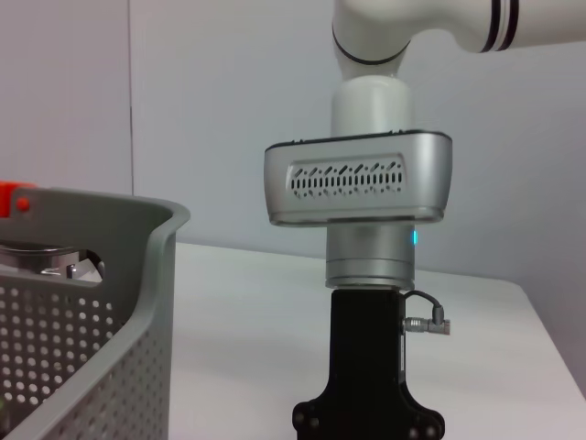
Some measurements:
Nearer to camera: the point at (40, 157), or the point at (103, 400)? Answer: The point at (103, 400).
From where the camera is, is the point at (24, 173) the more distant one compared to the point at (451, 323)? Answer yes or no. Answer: Yes.
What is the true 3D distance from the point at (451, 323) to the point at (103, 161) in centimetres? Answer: ~56.9cm.
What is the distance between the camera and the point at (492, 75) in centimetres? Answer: ~75.2cm.
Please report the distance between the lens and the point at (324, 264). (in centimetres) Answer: ~82.9cm.
